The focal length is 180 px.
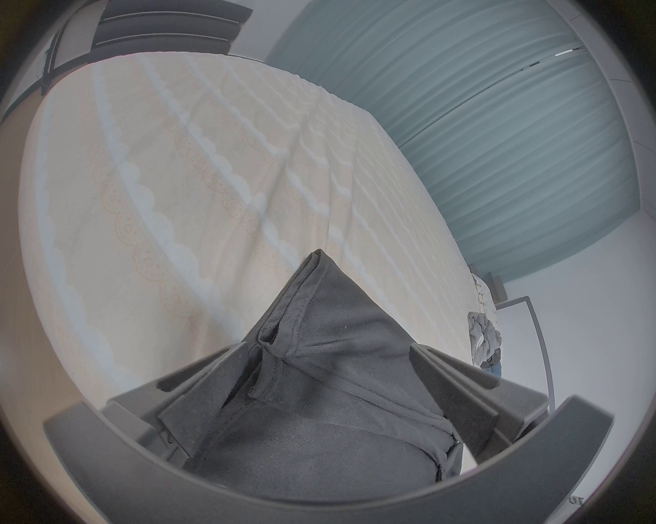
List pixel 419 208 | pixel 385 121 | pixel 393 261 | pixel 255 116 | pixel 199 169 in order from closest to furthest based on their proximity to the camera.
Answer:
pixel 199 169 < pixel 255 116 < pixel 393 261 < pixel 419 208 < pixel 385 121

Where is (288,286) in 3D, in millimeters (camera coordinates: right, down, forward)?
(-30, 19, 139)

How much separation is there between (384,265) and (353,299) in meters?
0.11

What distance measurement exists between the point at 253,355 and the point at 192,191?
0.13 metres

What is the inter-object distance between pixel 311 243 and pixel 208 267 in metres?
0.10

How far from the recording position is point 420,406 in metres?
0.18

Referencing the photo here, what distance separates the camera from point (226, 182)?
0.13 metres

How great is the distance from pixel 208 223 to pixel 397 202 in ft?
1.40

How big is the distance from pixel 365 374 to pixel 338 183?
24.7 centimetres

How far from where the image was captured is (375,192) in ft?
1.12

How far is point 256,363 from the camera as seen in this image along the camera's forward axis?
10.3cm

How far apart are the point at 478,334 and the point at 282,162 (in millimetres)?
831

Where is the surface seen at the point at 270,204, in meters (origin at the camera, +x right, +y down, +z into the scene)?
(-0.053, -0.054, 0.158)

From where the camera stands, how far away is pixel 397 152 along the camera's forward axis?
34.40 inches

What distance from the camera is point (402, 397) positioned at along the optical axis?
0.559 feet

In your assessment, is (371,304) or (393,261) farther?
(393,261)

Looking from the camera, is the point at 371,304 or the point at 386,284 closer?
the point at 371,304

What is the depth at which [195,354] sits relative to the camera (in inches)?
3.19

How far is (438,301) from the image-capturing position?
0.39 m

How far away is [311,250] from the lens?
17.2cm

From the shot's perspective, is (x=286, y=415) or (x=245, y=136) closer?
(x=286, y=415)

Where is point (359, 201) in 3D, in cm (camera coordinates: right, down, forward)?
(5.4, -10.1, 28.2)

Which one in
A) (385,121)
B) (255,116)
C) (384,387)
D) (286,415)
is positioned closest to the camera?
(286,415)
